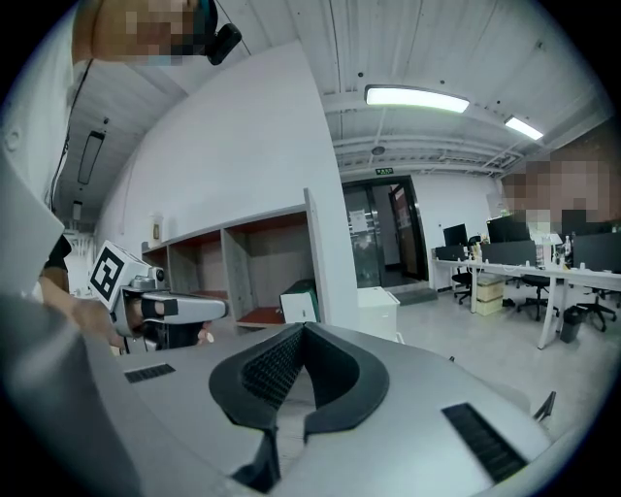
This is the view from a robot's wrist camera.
the pack located at [298, 303]/the spot at [408, 282] closer to camera	The pack located at [298, 303].
the spot at [347, 306]/the spot at [356, 225] closer to camera	The spot at [347, 306].
the spot at [291, 176]/the spot at [405, 303] closer to camera	The spot at [291, 176].
the spot at [408, 318]/the spot at [412, 178] closer to camera	The spot at [408, 318].
3D dist the spot at [405, 303] to the spot at [291, 176]	9.9 feet.
real distance the spot at [356, 225] to the pack located at [298, 303]	9.9 feet.
the spot at [408, 318] to the spot at [408, 282] dist	3.6 feet.
